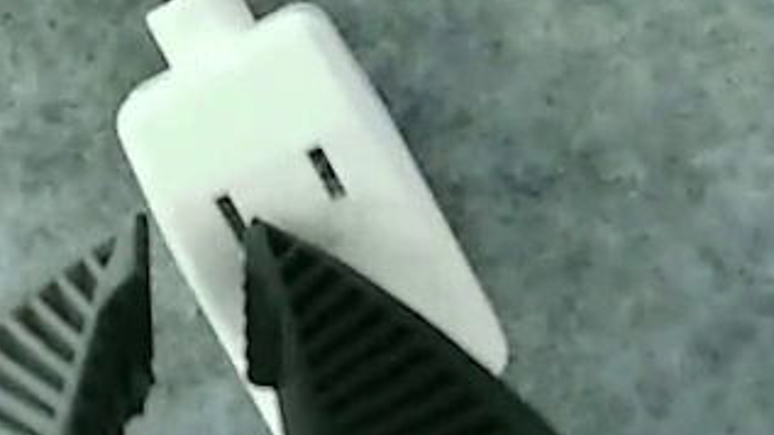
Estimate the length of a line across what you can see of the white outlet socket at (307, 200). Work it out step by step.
True span ≈ 3.1 cm
Edge pixels: (179, 270), (407, 147)
Span in pixels = √((407 − 179)² + (270 − 147)²) = 259 px
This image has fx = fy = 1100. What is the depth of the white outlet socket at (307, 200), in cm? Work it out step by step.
Depth = focal length × true span ÷ span in pixels = 1100 × 3.1 ÷ 259 = 13.2 cm
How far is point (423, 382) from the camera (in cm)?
9.6
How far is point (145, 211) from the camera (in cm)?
13.9
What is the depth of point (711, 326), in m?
0.145
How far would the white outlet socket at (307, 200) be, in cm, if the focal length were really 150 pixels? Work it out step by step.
Depth = focal length × true span ÷ span in pixels = 150 × 3.1 ÷ 259 = 1.8 cm
